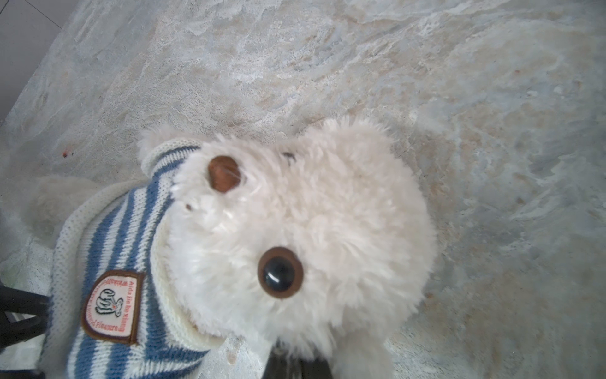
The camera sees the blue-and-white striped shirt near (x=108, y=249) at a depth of 13.1 cm.
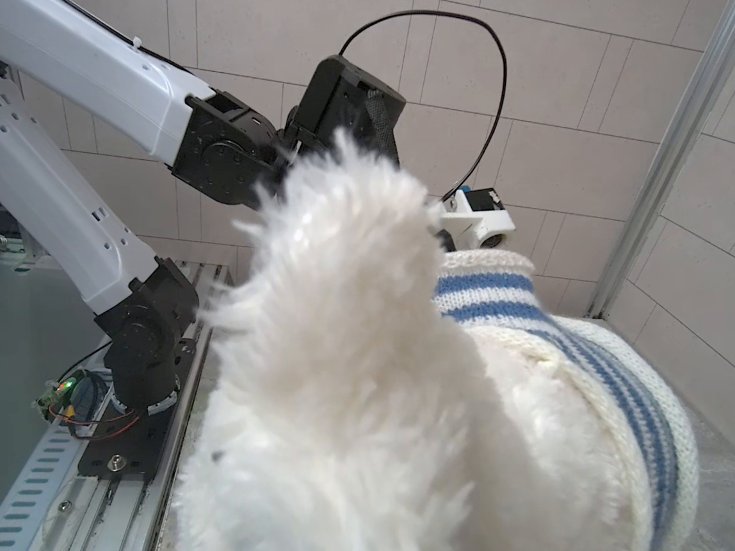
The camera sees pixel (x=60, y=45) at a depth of 29.5 cm.
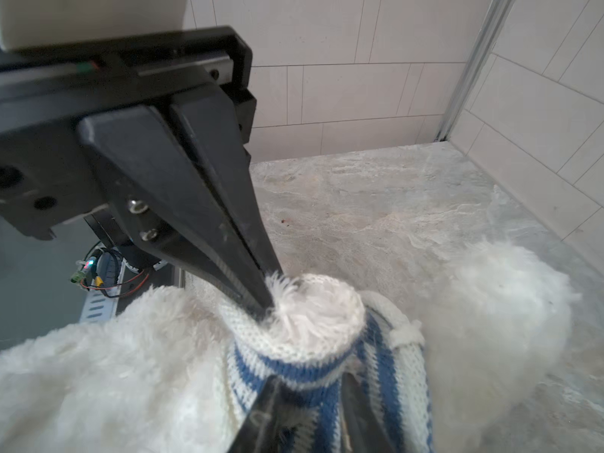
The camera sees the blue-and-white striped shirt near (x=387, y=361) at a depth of 9.5 cm.
